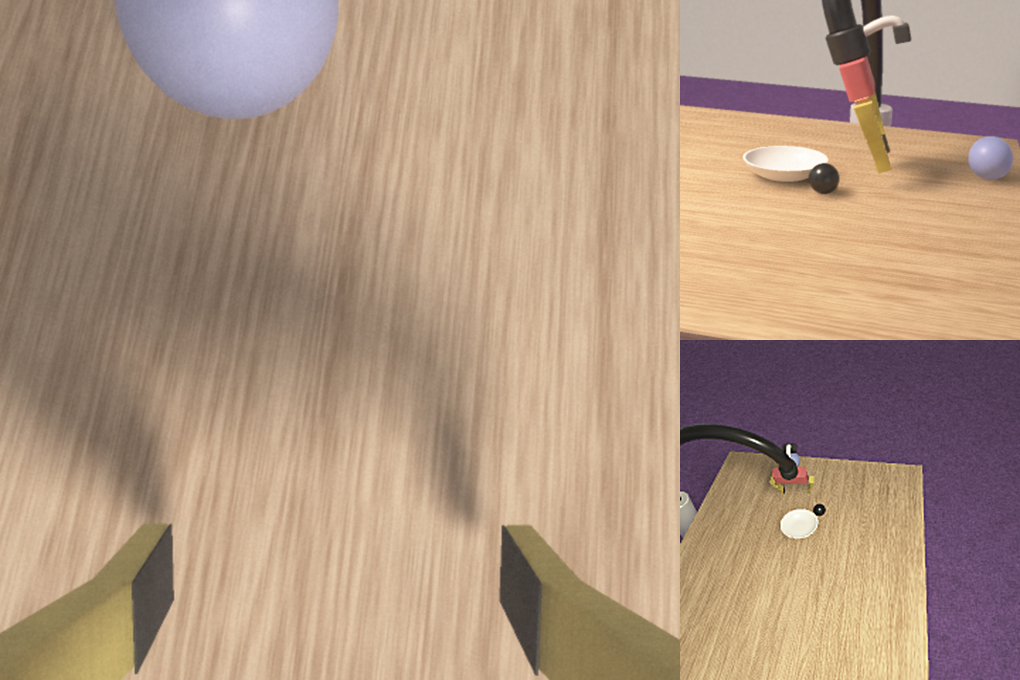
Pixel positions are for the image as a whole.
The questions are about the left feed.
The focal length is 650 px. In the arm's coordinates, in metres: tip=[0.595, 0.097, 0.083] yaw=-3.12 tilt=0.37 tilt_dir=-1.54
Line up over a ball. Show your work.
Ball: at (230, 50)
Spot straight below the gripper: (336, 555)
Gap right in the image ~ -0.029 m
Gap up in the image ~ 0.133 m
Image right, in the arm's axes = (cos(yaw), sin(yaw)) = (cos(-3.12), sin(-3.12)) = (-1.000, -0.022)
Image up, in the arm's axes = (-sin(yaw), cos(yaw)) = (0.022, -1.000)
Move = gap right * image right + gap up * image up = -0.029 * (-1.000, -0.022) + 0.133 * (0.022, -1.000) = (0.032, -0.132) m
Goal = tip + move = (0.595, 0.097) + (0.032, -0.132) = (0.627, -0.035) m
Length of the move = sqrt(0.032**2 + (-0.132)**2) = 0.136 m
Lined up to begin with (within 0.02 m)? 0.136 >= 0.02, so no
